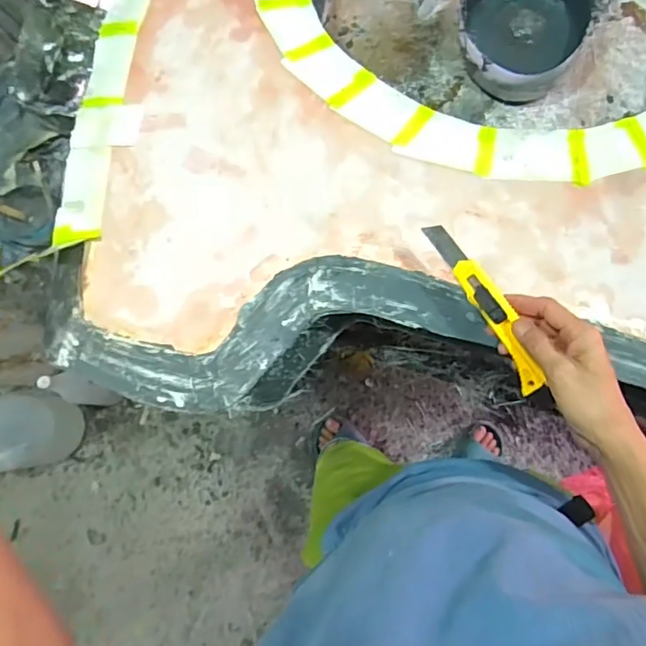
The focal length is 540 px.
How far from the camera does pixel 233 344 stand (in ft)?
1.833

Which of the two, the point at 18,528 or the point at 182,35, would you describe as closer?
the point at 182,35

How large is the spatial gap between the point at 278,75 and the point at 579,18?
39.8 centimetres

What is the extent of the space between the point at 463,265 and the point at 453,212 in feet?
0.354

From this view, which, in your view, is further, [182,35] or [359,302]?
[182,35]

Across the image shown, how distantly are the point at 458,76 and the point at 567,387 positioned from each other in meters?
0.537

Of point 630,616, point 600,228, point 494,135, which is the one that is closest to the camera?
point 630,616

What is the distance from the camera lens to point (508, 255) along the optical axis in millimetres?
515

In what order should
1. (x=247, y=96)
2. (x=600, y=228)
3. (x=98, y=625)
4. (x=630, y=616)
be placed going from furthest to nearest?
(x=98, y=625) → (x=247, y=96) → (x=600, y=228) → (x=630, y=616)

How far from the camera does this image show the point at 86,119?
2.062ft

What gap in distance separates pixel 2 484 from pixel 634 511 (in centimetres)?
158.2

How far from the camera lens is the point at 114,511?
58.79 inches

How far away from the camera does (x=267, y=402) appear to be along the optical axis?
682 mm

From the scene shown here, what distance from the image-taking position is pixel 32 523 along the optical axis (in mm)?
1547

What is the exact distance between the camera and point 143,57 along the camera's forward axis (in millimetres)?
633

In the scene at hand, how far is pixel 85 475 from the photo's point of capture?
1526 millimetres

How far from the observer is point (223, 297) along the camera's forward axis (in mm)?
562

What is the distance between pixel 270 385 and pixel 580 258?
39.0 cm

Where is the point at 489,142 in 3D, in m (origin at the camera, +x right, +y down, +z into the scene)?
(0.178, -0.194, 0.535)

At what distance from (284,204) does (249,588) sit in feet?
3.701

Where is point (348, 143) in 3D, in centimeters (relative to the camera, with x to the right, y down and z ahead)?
(3.1, -19.3, 56.4)

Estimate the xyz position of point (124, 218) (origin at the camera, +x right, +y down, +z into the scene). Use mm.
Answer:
(-198, -112, 599)

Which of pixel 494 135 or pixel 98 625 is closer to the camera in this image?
pixel 494 135
